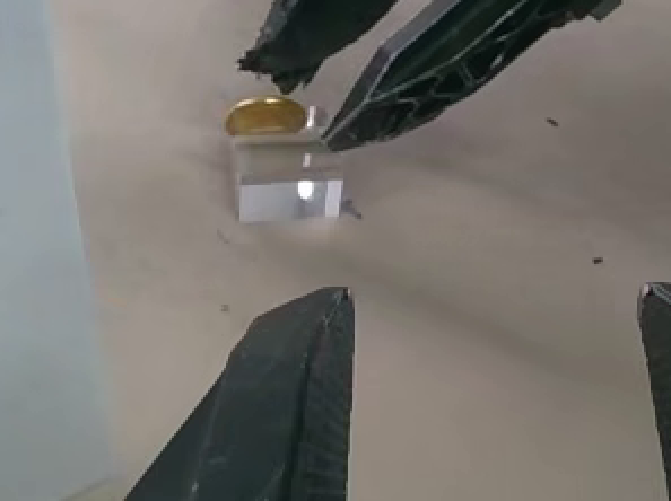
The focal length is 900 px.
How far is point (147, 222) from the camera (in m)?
0.236
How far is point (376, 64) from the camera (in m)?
0.218
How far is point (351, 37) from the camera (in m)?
0.250
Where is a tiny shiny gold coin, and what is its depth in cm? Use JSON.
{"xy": [251, 116], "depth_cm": 24.6}
